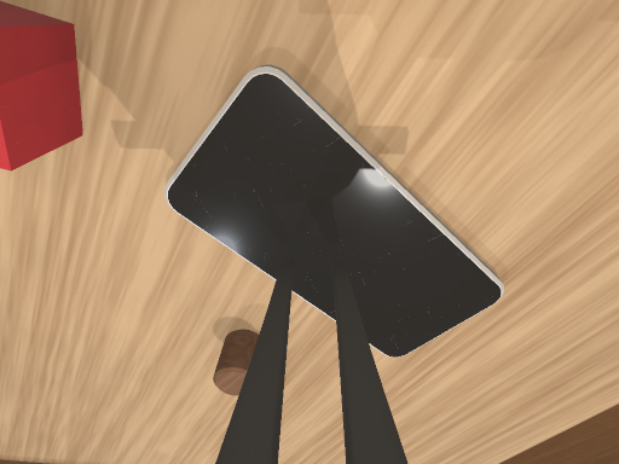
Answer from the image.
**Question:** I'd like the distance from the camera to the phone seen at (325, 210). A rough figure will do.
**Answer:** Approx. 14 centimetres.

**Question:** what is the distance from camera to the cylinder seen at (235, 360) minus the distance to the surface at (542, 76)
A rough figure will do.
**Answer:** Approx. 6 centimetres.

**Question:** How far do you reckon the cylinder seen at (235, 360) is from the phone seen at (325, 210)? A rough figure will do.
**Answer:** Approx. 9 centimetres.

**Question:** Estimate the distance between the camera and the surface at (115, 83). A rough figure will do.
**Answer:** Approx. 12 centimetres.

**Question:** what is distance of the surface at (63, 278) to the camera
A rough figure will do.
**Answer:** Approx. 18 centimetres.

